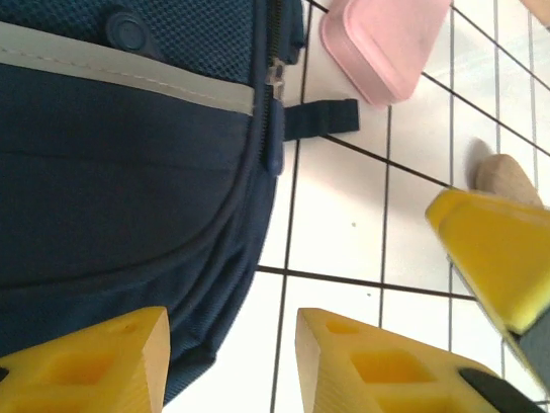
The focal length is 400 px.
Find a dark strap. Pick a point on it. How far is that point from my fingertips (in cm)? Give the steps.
Where the fingertips would meet: at (232, 326), depth ≈ 9.4 cm
Dark strap: at (319, 117), depth ≈ 28.4 cm
Forward = object depth - fingertip depth = 28.4 - 9.4 = 19.0 cm
Right of the fingertips ≈ 6.5 cm
Down from the fingertips ≈ -7.8 cm
Straight-line distance = √(forward² + right² + down²) = √(19.0² + 6.5² + (-7.8)²) = 21.5 cm
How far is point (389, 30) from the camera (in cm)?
30.5
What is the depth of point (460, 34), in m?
0.427
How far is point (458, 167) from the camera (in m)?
0.394
